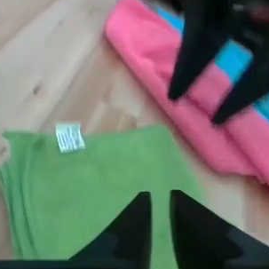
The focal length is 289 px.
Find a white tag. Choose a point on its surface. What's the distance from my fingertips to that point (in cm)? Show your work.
Where the fingertips would meet: at (158, 203), depth: about 11.0 cm
White tag: at (69, 138), depth: about 24.5 cm
Ahead = object depth - fingertip depth = 24.5 - 11.0 = 13.5 cm
Right of the fingertips: about -6.3 cm
Down from the fingertips: about -3.2 cm
Distance = sqrt(ahead^2 + right^2 + down^2) = sqrt(13.5^2 + (-6.3)^2 + (-3.2)^2) = 15.2 cm
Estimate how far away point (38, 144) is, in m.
0.23
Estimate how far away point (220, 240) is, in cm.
6.7
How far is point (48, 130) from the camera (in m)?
0.25
